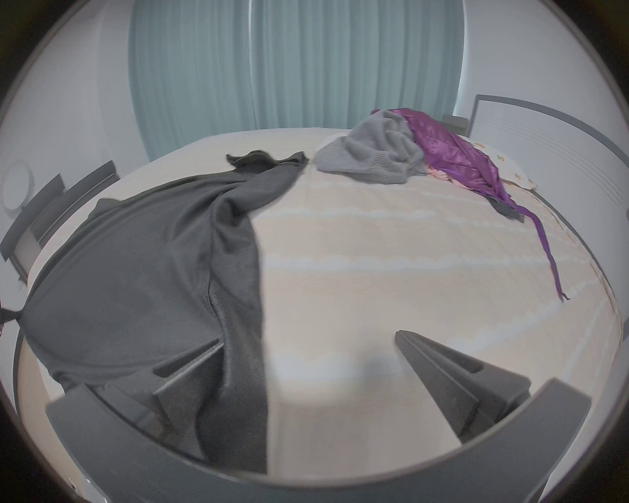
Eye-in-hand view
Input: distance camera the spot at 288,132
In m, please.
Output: It's 0.77m away.
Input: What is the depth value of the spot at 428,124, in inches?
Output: I'd say 11in.
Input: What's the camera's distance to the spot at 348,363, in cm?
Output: That's 9cm.
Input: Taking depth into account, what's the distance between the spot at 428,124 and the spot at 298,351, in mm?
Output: It's about 492mm.
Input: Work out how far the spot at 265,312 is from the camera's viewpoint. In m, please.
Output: Estimated at 0.11m.
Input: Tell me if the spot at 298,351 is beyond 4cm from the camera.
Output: yes
